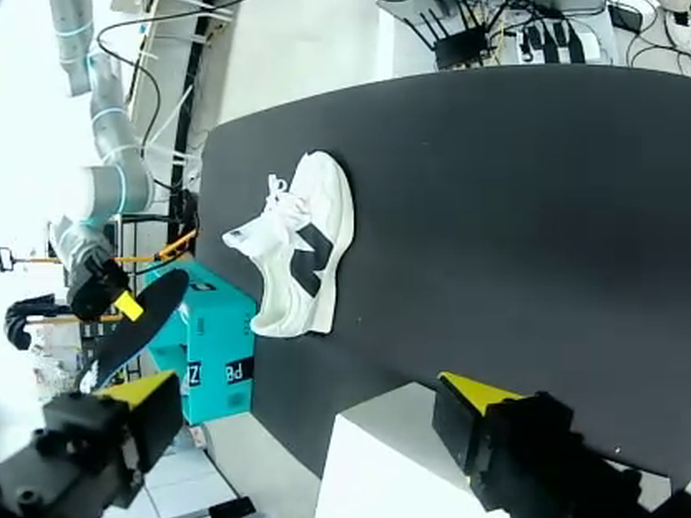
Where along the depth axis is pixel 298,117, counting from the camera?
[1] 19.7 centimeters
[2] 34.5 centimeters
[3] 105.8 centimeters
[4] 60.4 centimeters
[4]
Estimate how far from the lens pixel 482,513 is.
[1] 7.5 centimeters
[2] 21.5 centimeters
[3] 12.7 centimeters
[2]
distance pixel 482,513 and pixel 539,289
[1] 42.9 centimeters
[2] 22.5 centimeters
[2]
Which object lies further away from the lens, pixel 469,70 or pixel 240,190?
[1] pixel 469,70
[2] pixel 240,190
[2]
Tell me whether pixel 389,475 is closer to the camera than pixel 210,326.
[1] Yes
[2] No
[1]
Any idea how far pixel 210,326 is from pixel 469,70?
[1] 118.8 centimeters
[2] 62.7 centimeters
[2]
